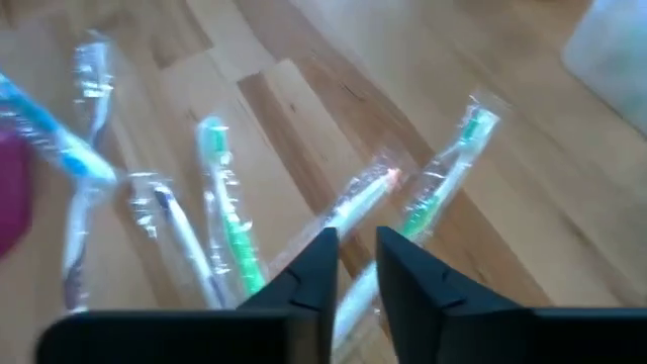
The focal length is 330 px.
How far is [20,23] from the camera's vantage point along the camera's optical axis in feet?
0.83

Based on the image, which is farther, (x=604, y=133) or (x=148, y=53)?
(x=148, y=53)

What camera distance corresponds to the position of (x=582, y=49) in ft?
0.73

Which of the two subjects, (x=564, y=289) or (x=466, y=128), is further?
(x=466, y=128)

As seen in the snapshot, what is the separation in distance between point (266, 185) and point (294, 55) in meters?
0.10

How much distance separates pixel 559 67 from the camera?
0.23m

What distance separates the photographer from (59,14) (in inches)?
10.11

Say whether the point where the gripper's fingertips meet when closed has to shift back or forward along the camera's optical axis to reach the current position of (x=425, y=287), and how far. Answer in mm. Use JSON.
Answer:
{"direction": "back", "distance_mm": 44}

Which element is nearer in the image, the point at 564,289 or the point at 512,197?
the point at 564,289

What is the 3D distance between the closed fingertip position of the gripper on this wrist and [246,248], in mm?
92

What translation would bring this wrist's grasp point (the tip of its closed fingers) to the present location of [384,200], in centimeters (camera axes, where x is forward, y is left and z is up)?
(8.8, -2.2, 0.7)

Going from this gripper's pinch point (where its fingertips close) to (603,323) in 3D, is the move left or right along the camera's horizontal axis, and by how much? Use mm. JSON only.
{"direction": "right", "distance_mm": 18}

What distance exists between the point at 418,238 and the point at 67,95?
10.02 inches

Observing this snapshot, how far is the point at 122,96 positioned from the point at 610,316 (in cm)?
27.0

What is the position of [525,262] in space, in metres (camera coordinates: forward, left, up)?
(0.182, -0.109, -0.045)

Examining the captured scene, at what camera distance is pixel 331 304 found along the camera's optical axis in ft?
0.25

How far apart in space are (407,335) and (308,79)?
0.635 feet

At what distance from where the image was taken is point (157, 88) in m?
0.23

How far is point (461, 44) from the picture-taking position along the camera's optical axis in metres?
0.24

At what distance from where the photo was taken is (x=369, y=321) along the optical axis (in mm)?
171

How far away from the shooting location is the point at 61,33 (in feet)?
0.82

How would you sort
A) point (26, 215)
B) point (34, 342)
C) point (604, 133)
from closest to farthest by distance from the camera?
point (34, 342) → point (26, 215) → point (604, 133)

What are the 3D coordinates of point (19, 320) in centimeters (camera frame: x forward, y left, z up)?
(17.2, 16.4, -7.3)

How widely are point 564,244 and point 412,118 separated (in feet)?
0.38

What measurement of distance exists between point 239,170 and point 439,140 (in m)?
0.13

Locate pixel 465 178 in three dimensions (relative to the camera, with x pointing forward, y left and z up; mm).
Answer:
(202, -84, 2)

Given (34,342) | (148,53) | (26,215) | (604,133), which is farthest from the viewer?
(148,53)
